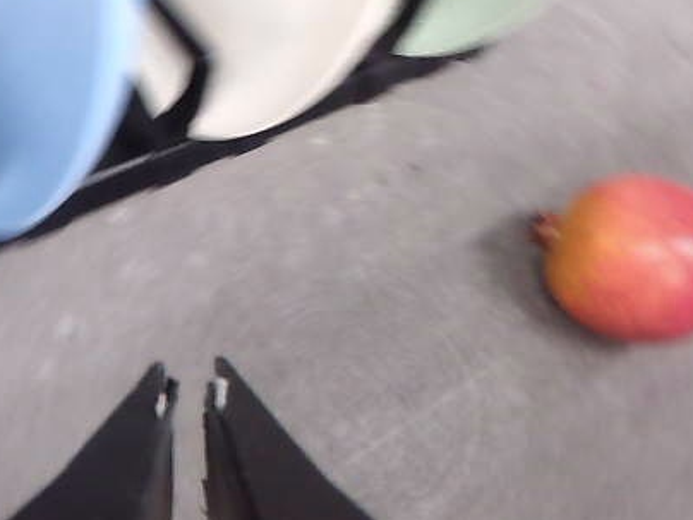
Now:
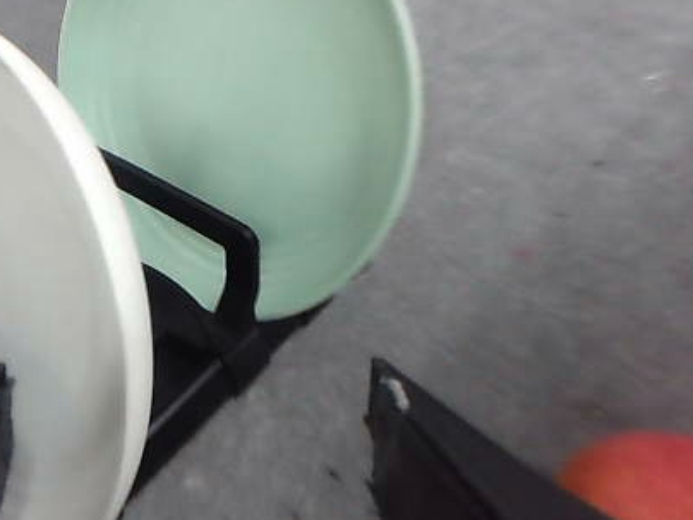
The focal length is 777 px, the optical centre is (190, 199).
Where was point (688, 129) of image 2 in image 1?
out of view
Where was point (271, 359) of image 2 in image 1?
[391, 91]
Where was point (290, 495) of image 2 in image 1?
[385, 172]
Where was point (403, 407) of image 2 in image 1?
on the gripper
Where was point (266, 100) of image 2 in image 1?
out of view
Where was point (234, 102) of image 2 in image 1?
out of view
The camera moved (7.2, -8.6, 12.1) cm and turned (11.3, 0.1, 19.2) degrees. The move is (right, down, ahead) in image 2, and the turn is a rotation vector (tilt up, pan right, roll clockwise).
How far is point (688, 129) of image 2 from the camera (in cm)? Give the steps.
Same point in image 1: out of view, so can't triangulate
Depth ≈ 46.8 cm
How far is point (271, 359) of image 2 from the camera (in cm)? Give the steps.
Same point in image 1: (391, 91)
Lens distortion: small
With the camera's turn undone = (391, 91) rotated by (-11.3, -0.1, -19.2) degrees = (366, 183)
Shift in y = 183 - 359 = -176 px
Pixels from centre = 183 - 199 = -16 px
Depth = (focal length * move down - pixels from centre * move ahead) / shift = (777 * (-8.6) - (-16) * 12.1) / (-176) = (-6682.2 - (-193.6)) / (-176) = -6488.6 / (-176) = 36.9 cm
